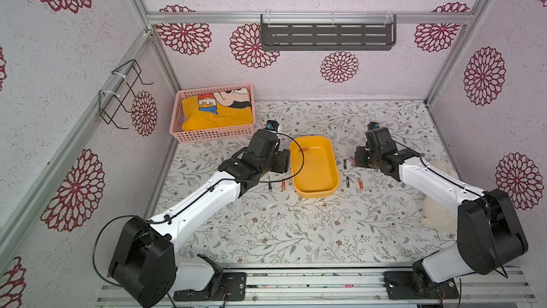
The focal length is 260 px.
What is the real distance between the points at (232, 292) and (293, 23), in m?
0.891
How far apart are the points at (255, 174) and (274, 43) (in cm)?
64.0
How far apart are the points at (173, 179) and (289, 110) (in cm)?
56.1
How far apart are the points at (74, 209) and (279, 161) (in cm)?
53.9
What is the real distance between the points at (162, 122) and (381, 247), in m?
0.957
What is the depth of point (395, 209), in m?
0.909
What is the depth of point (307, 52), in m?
1.094
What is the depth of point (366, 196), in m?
0.941
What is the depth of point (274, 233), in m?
0.857
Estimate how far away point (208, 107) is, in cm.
110.5
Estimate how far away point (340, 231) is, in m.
0.861
